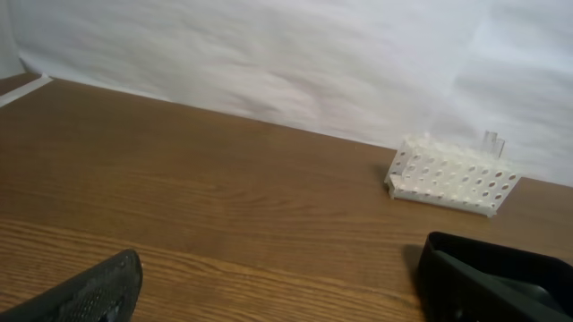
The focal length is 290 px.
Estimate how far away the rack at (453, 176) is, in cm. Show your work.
Actual size ≈ 18.9 cm
Edges: (394, 155), (518, 179)
Size in the image = √((518 - 394)² + (179 - 155)²) = 126 px
Depth = focal length · actual size / size in the image = 290 · 18.9 / 126 = 43.5 cm
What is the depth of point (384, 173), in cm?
54.2
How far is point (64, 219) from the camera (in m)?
0.313
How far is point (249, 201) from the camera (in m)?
0.398
